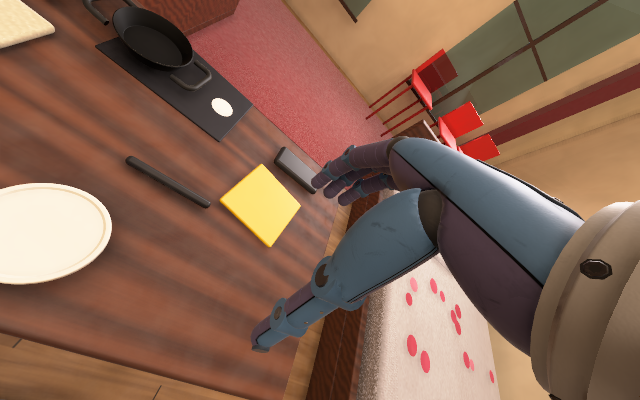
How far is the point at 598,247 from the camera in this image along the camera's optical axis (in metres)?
0.04

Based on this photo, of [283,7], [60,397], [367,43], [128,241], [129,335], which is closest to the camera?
[129,335]

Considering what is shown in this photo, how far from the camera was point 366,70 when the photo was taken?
269.3 cm

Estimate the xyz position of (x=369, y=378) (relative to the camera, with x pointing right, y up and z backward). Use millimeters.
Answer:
(232, -836, -1050)

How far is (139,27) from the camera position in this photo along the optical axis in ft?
1.31

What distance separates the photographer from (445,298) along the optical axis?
5.513 feet

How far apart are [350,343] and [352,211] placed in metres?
0.99

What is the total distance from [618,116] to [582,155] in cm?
50.3

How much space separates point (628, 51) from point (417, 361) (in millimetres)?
3232

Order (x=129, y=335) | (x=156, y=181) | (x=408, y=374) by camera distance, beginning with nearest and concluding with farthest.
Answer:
(x=129, y=335) < (x=156, y=181) < (x=408, y=374)

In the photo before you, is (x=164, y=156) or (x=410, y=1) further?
(x=410, y=1)

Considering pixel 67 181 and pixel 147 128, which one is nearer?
pixel 67 181

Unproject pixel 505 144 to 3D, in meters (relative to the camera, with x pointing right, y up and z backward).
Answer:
(2.405, 0.719, -2.905)

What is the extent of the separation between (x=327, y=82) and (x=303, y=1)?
86.9cm

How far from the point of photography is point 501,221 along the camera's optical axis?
61 mm

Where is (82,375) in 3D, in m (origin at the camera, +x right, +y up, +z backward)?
(-0.776, -0.574, -0.732)

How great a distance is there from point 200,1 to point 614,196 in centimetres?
364.6

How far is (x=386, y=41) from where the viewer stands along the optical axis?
242.6 cm

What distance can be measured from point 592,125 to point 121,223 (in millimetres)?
4054

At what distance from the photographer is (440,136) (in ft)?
7.74

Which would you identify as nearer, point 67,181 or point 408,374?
point 67,181

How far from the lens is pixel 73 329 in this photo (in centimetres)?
24.8

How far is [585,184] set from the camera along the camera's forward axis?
7.445 ft
